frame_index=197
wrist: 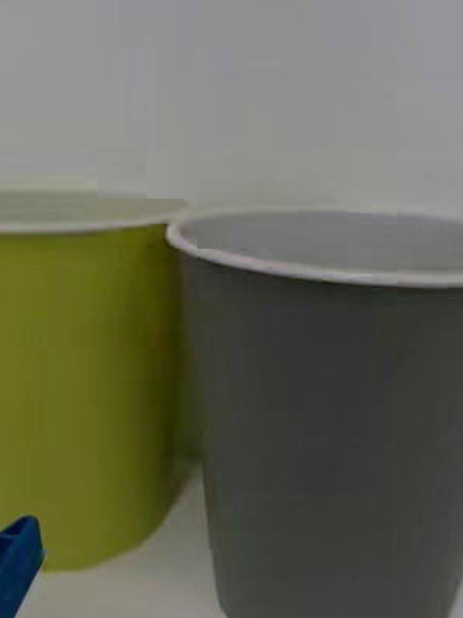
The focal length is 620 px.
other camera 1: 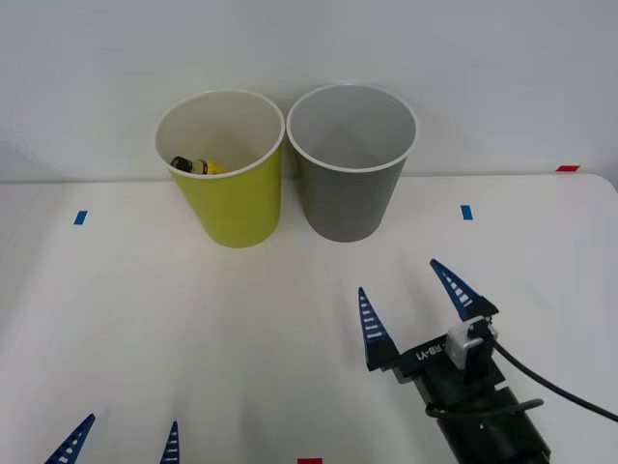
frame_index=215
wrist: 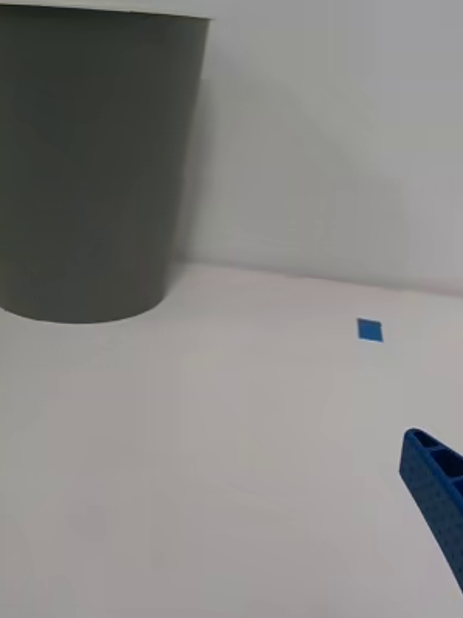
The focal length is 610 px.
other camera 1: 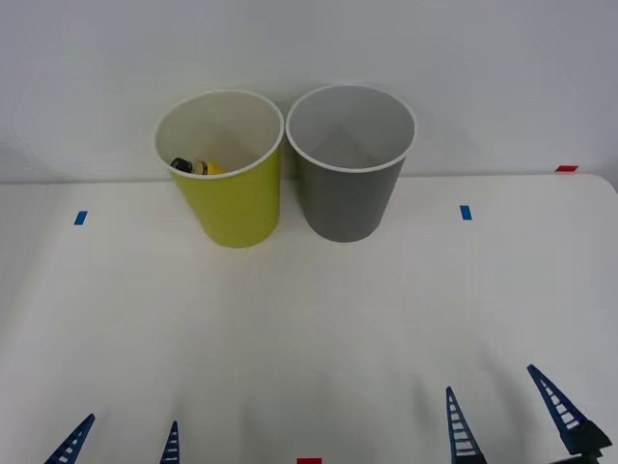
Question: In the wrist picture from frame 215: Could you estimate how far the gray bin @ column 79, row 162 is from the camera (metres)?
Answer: 0.403

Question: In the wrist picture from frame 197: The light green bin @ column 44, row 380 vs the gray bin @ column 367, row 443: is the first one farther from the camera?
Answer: yep

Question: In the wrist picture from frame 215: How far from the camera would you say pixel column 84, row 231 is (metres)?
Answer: 0.430

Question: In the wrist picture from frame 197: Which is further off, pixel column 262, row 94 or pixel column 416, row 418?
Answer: pixel column 262, row 94

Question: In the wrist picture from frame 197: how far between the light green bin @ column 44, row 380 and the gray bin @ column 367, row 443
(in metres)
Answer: 0.182

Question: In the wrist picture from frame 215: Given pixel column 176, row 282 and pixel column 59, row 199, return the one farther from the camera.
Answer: pixel column 176, row 282

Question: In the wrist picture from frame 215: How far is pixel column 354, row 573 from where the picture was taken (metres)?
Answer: 0.280

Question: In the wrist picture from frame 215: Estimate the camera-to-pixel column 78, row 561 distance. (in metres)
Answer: 0.264

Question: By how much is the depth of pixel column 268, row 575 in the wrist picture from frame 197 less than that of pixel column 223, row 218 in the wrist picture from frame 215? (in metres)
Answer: 0.291

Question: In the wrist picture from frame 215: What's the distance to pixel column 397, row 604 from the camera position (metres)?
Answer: 0.268

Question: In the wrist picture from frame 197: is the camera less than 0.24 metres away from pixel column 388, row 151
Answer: nope

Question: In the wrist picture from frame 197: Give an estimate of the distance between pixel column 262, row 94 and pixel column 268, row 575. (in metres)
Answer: 0.301

